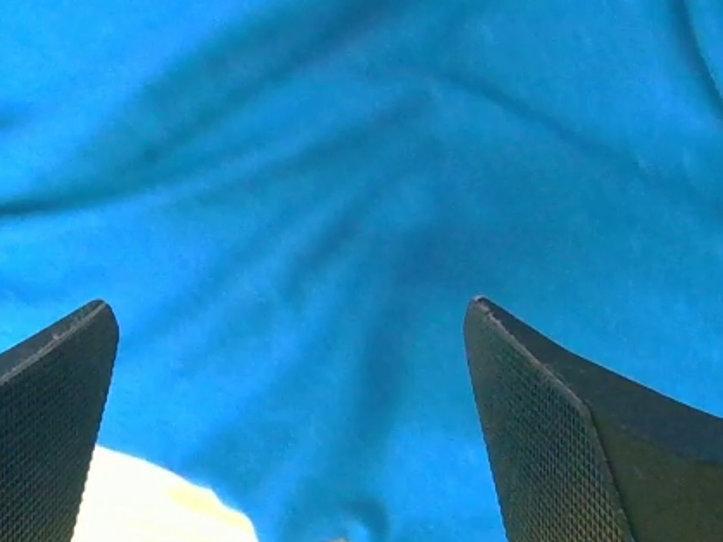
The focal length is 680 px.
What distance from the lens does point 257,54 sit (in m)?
0.198

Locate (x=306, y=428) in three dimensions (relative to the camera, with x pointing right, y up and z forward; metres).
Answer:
(-0.019, -0.054, 0.234)

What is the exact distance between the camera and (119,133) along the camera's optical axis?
0.221 metres

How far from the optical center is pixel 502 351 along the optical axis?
12.8 centimetres

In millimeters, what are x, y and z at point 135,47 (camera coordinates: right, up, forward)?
(-73, 72, 209)

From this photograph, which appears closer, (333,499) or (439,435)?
(439,435)

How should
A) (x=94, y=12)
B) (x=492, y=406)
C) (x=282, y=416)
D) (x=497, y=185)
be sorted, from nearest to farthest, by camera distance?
(x=492, y=406) → (x=497, y=185) → (x=94, y=12) → (x=282, y=416)

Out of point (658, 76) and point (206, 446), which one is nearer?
point (658, 76)

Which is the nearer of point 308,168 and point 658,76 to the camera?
point 658,76

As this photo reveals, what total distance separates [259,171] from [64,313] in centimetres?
10.4

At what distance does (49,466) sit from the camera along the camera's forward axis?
0.113 m

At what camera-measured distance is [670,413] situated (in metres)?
0.090

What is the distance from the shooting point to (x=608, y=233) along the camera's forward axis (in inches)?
7.25

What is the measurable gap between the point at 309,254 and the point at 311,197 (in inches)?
0.72

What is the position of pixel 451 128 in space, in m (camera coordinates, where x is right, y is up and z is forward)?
(0.025, 0.040, 0.188)

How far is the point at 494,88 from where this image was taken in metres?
0.181

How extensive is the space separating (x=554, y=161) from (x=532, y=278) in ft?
0.110

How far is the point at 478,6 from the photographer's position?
0.576ft

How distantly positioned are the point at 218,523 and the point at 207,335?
7.9 cm

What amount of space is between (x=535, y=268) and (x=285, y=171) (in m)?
0.079

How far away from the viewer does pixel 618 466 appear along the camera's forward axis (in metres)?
0.081

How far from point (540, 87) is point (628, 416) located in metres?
0.113

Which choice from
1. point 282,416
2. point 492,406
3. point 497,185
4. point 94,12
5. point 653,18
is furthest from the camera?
point 282,416
